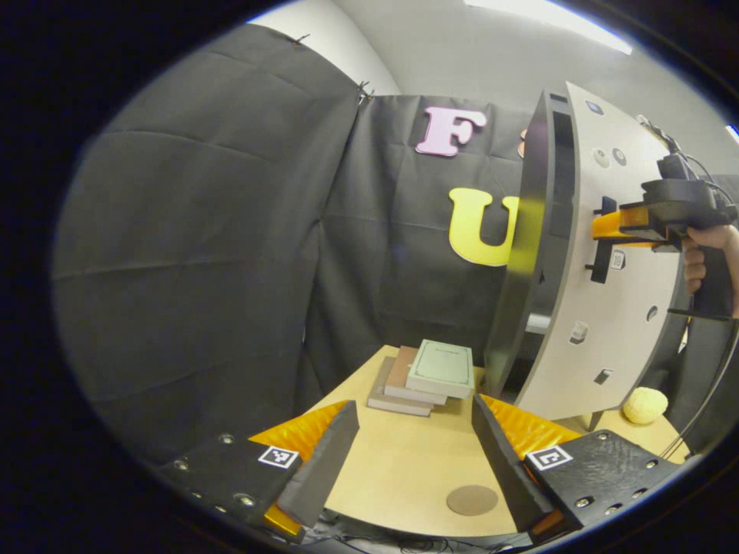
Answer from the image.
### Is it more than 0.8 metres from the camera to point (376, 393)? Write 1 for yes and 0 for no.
0

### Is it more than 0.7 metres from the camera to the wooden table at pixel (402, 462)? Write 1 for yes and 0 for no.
0

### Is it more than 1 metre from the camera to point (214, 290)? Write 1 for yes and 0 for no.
0

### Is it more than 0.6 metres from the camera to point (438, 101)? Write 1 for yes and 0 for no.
1

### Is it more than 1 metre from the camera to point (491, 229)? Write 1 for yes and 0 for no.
0

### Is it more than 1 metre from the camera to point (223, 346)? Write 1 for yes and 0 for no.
0

